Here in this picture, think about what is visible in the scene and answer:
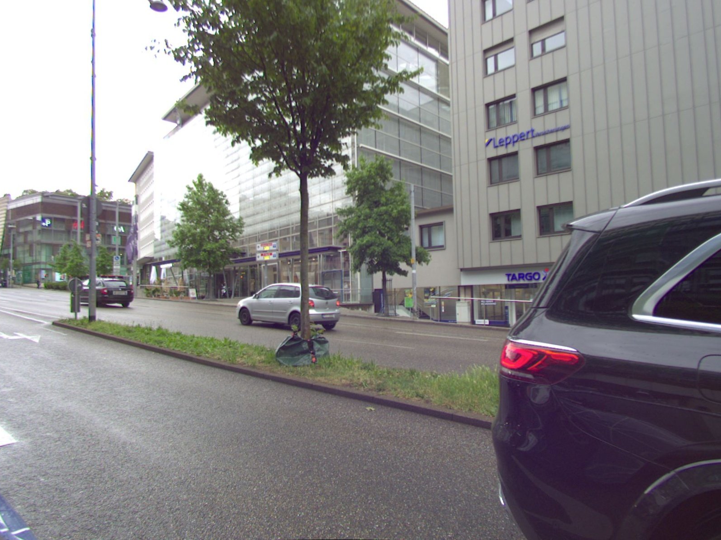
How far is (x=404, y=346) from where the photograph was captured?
10.8 m

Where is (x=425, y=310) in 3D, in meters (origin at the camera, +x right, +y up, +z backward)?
(4.51, -2.74, -31.40)

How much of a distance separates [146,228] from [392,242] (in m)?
62.9

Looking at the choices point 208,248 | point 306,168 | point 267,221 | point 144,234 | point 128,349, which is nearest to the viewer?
point 306,168

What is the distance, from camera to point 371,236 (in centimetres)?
2057

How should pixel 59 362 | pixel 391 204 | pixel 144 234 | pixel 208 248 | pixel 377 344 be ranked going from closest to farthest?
1. pixel 59 362
2. pixel 377 344
3. pixel 391 204
4. pixel 208 248
5. pixel 144 234

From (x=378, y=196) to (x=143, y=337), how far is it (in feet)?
45.5

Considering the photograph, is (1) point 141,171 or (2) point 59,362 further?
(1) point 141,171

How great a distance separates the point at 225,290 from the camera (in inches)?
1788

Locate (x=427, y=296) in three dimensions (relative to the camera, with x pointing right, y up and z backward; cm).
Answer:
(435, -166, -2956)

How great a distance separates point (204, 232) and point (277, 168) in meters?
25.8

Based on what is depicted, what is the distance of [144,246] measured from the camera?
7356cm

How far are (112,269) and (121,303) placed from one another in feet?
78.6

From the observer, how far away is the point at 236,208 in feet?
149

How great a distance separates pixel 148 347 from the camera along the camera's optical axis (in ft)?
28.8

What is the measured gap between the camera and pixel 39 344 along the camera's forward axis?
9.64 m

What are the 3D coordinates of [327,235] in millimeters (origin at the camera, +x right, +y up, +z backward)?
(-2865, 2917, -38688)

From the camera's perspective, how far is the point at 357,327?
16.0m

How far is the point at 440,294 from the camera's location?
2831 centimetres

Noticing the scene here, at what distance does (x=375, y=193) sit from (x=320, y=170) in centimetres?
1470

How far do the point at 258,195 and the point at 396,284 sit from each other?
19.4 m

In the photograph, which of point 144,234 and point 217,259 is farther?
point 144,234

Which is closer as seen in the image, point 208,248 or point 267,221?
point 208,248
